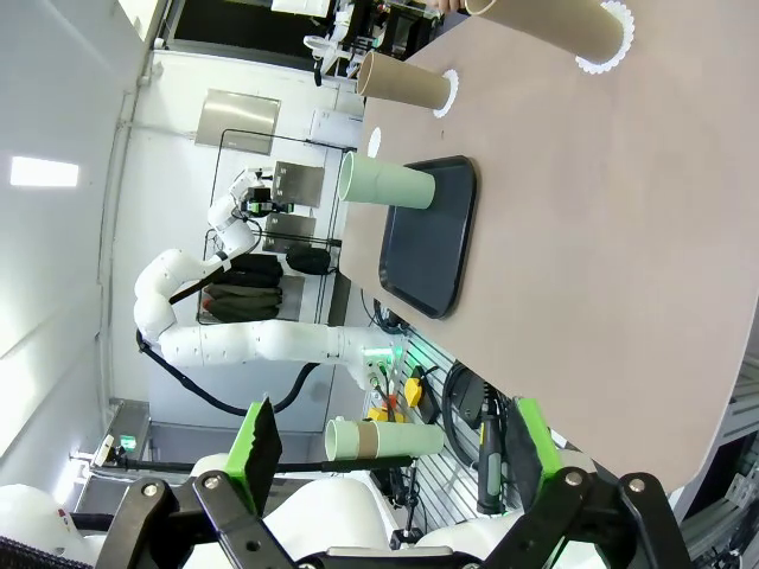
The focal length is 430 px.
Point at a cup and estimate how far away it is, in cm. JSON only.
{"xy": [370, 180], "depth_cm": 68.9}
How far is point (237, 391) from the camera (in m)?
4.214
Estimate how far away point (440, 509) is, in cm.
87.1
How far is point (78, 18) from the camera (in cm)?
217.8
